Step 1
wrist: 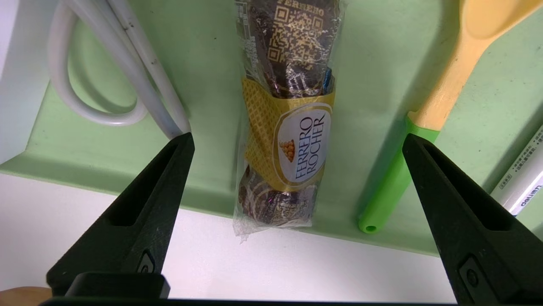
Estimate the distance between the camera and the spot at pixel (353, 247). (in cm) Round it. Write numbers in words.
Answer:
nineteen centimetres
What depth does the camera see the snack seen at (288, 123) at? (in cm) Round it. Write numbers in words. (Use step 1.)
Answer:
ten centimetres
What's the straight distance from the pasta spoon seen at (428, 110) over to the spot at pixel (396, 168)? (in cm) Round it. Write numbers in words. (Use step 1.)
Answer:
three centimetres
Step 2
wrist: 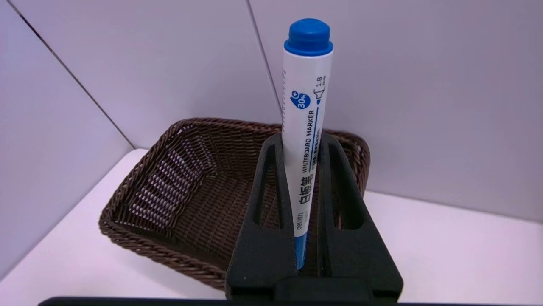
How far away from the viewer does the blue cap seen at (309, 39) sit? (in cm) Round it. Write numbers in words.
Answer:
nine centimetres
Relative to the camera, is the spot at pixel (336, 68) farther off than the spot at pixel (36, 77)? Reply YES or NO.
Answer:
NO
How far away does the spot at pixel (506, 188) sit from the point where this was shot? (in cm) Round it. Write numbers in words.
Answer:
twenty-nine centimetres
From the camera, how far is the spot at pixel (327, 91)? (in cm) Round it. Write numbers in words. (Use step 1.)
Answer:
eleven centimetres
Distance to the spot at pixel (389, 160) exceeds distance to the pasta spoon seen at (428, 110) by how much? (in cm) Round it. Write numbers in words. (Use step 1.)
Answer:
three centimetres
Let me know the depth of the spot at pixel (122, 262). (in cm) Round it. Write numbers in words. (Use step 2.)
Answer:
forty centimetres
